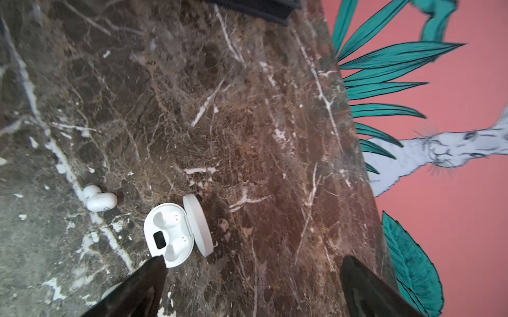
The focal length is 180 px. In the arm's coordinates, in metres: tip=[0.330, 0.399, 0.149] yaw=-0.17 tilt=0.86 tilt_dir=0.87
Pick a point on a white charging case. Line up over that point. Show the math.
White charging case: pixel (163, 232)
Spot straight below the gripper: (204, 243)
Offset right in the picture ≈ -0.032 m
Offset up in the picture ≈ 0.008 m
Picture right, in the arm's axes = (cos(yaw), sin(yaw)) = (cos(-0.17), sin(-0.17)) = (0.986, -0.169)
Picture up, in the arm's axes = (-sin(yaw), cos(yaw)) = (0.169, 0.986)
Move = offset right * picture right + offset up * picture up = -0.032 * (0.986, -0.169) + 0.008 * (0.169, 0.986) = (-0.030, 0.013) m
Target = tip + move = (0.330, 0.399) + (-0.030, 0.013) = (0.300, 0.412) m
Distance to move = sqrt((-0.030)^2 + 0.013^2) = 0.033 m
Already lined up (within 0.02 m)? 0.033 >= 0.02, so no
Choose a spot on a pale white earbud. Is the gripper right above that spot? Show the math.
Pale white earbud: pixel (99, 201)
Spot straight below the gripper: (204, 243)
Offset right in the picture ≈ -0.085 m
Offset up in the picture ≈ 0.035 m
Picture right, in the arm's axes = (cos(yaw), sin(yaw)) = (cos(-0.17), sin(-0.17)) = (0.986, -0.169)
Picture up, in the arm's axes = (-sin(yaw), cos(yaw)) = (0.169, 0.986)
Move = offset right * picture right + offset up * picture up = -0.085 * (0.986, -0.169) + 0.035 * (0.169, 0.986) = (-0.078, 0.049) m
Target = tip + move = (0.330, 0.399) + (-0.078, 0.049) = (0.252, 0.448) m
Distance to move = sqrt((-0.078)^2 + 0.049^2) = 0.092 m
Lined up (within 0.02 m)? 0.092 >= 0.02, so no
